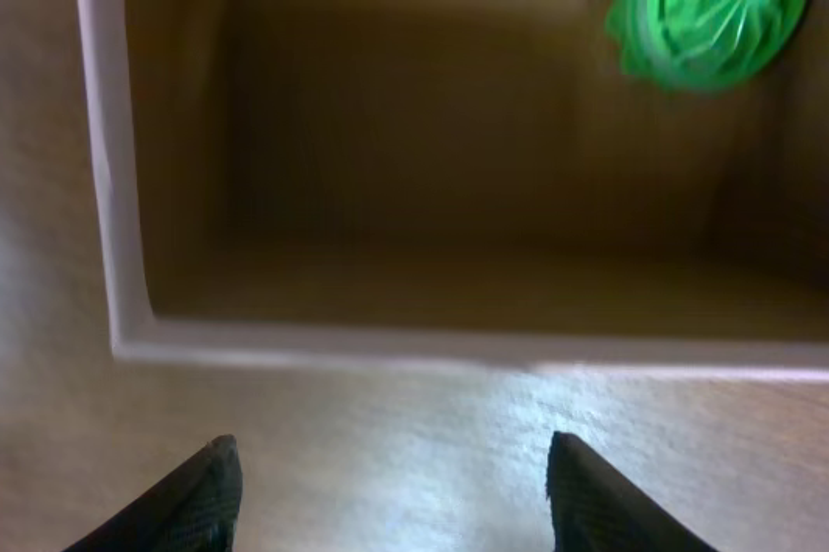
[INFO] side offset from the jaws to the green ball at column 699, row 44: Right: 101 mm
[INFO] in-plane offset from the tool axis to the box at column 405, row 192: Right: 8 mm, then up: 24 mm
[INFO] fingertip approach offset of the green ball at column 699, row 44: 105 mm
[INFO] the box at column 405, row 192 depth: 182 mm
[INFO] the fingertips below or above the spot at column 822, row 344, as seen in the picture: Below
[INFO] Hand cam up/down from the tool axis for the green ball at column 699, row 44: Up
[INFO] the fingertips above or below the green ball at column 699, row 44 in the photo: Below
